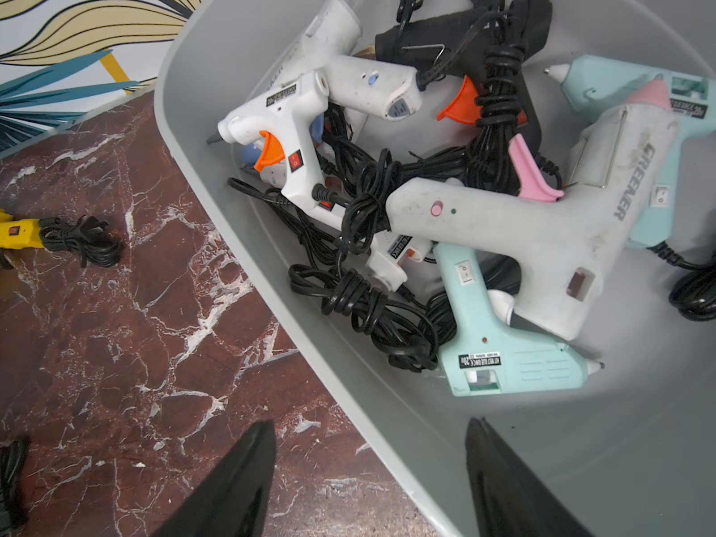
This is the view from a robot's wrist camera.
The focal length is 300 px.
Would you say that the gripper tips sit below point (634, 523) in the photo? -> no
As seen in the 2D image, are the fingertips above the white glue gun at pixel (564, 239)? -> no
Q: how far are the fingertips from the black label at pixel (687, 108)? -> 11in
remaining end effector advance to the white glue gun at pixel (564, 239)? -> 4in
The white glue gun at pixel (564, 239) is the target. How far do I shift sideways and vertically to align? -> right: 5in; up: 1in
